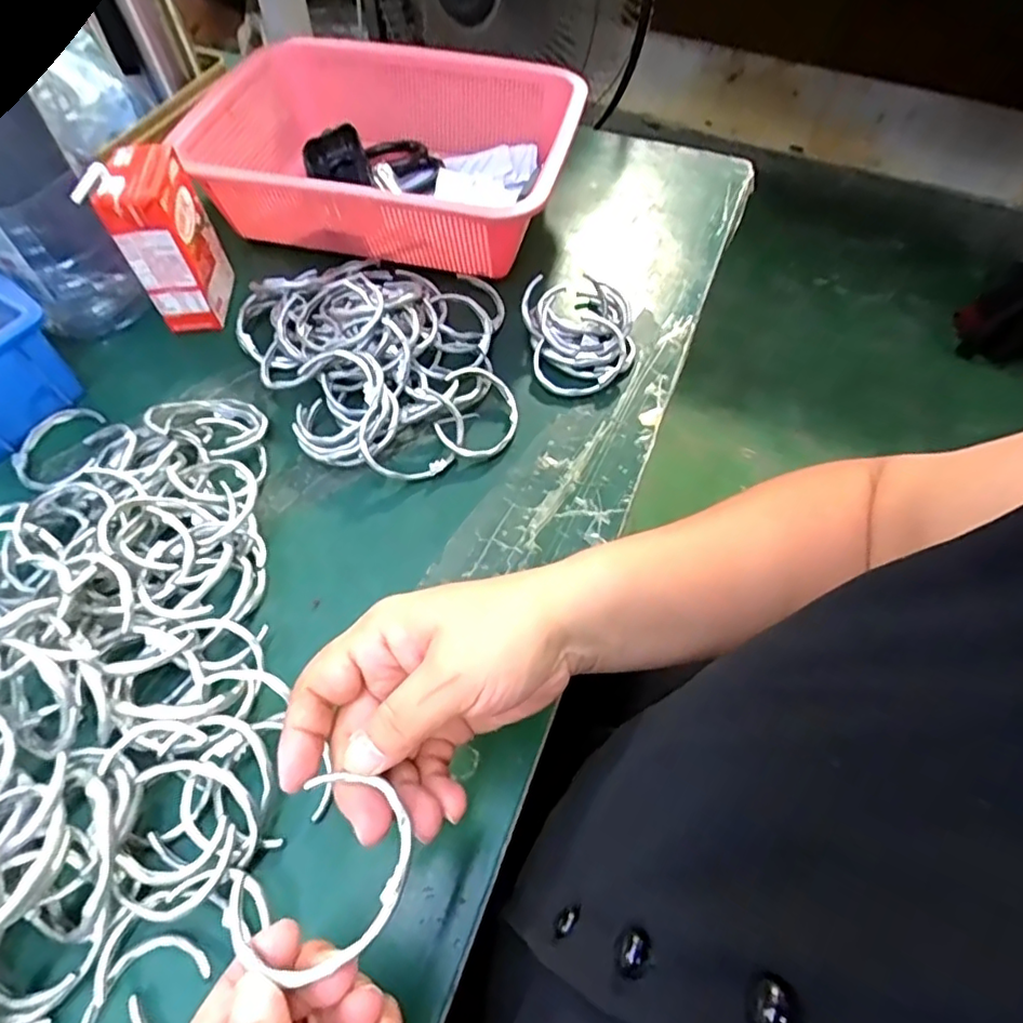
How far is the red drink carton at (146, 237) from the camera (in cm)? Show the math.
Edge pixels: (94, 161), (221, 330)
Physical span ≈ 15.3 cm
Span in pixels = sqrt((221 - 94)^2 + (330 - 161)^2) = 211 px
Focal length ≈ 620 px
Depth = focal length * physical span / span in pixels = 620 * 15.3 / 211 = 45.0 cm
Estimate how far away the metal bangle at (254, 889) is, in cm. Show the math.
Edge pixels: (397, 794), (245, 970)
Physical span ≈ 8.1 cm
Span in pixels = sqrt((397 - 245)^2 + (970 - 794)^2) = 233 px
Depth = focal length * physical span / span in pixels = 620 * 8.1 / 233 = 21.6 cm
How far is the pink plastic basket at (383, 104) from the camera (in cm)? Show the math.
Edge pixels: (181, 120), (556, 181)
Physical span ≈ 32.3 cm
Span in pixels = sqrt((556 - 181)^2 + (181 - 120)^2) = 380 px
Depth = focal length * physical span / span in pixels = 620 * 32.3 / 380 = 52.7 cm
